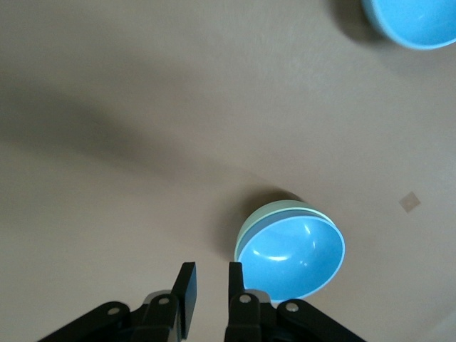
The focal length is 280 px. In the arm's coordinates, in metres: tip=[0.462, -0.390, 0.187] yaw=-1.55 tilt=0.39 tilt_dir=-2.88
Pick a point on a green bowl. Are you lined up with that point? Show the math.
Green bowl: pixel (264, 214)
Going straight down, the gripper lands at: (205, 155)
Error right in the picture ~ 0.064 m
Error up in the picture ~ -0.058 m
Picture right, in the arm's axes = (cos(yaw), sin(yaw)) = (cos(-1.55), sin(-1.55)) = (0.021, -1.000)
Picture up, in the arm's axes = (-sin(yaw), cos(yaw)) = (1.000, 0.021)
Move = error right * picture right + error up * picture up = 0.064 * (0.021, -1.000) + (-0.058) * (1.000, 0.021) = (-0.057, -0.065) m
New position = tip + move = (0.462, -0.390) + (-0.057, -0.065) = (0.405, -0.455) m
Length of the move = sqrt((-0.057)**2 + (-0.065)**2) = 0.086 m
Lined up (within 0.02 m)? 0.086 >= 0.02, so no
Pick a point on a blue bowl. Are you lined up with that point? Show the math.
Blue bowl: pixel (296, 257)
Going straight down, the gripper lands at: (205, 155)
Error right in the picture ~ 0.114 m
Error up in the picture ~ -0.144 m
Picture right, in the arm's axes = (cos(yaw), sin(yaw)) = (cos(-1.55), sin(-1.55)) = (0.021, -1.000)
Picture up, in the arm's axes = (-sin(yaw), cos(yaw)) = (1.000, 0.021)
Move = error right * picture right + error up * picture up = 0.114 * (0.021, -1.000) + (-0.144) * (1.000, 0.021) = (-0.142, -0.117) m
New position = tip + move = (0.462, -0.390) + (-0.142, -0.117) = (0.320, -0.507) m
Length of the move = sqrt((-0.142)**2 + (-0.117)**2) = 0.184 m
Lined up (within 0.02 m)? 0.184 >= 0.02, so no
